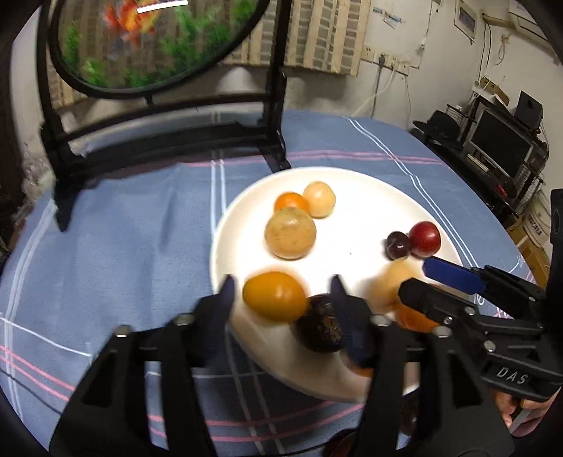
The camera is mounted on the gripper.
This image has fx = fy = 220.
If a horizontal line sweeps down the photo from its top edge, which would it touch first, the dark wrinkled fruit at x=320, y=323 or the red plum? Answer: The red plum
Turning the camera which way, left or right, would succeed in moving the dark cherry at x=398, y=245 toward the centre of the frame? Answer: Right
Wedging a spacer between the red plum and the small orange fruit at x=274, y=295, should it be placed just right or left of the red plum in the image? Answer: Left
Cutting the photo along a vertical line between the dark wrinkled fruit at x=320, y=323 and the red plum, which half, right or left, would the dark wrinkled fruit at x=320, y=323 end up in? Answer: Left
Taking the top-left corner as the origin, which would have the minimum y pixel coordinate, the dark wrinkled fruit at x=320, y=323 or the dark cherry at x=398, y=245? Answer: The dark cherry
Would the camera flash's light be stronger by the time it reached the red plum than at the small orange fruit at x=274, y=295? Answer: No
